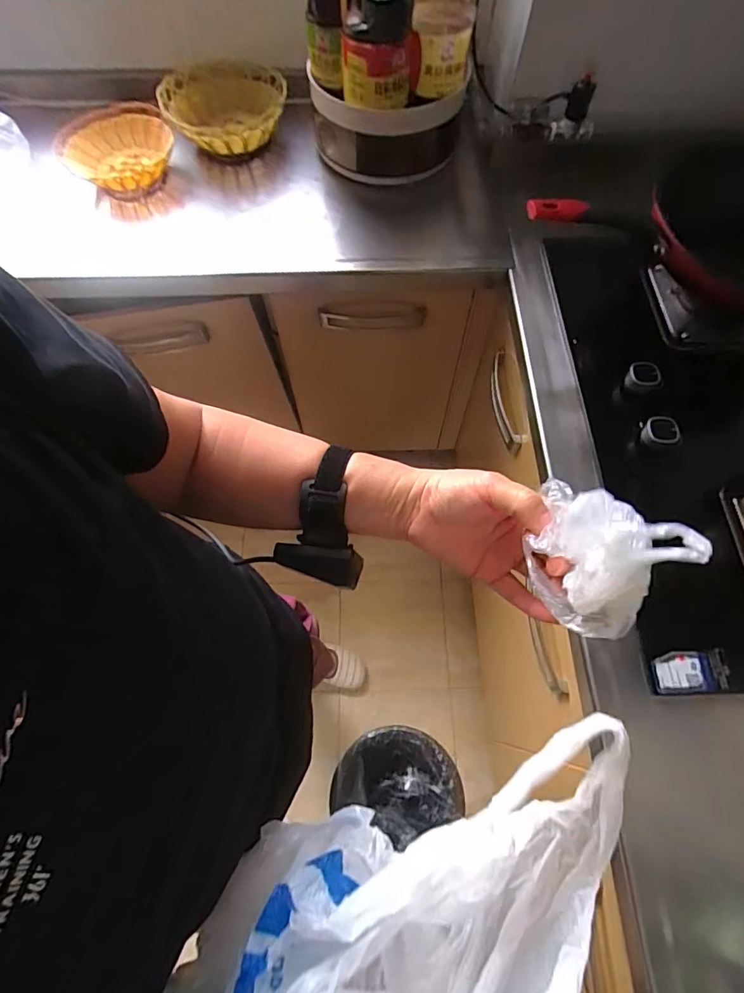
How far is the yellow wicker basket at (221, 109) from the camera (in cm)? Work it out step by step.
Opposite edges: (156, 98), (287, 98)
Actual size ≈ 25.4 cm
Size in pixels = 287 - 156 = 131 px
Focal length ≈ 470 px
Distance = focal length × actual size / size in pixels = 470 × 25.4 / 131 = 91.1 cm
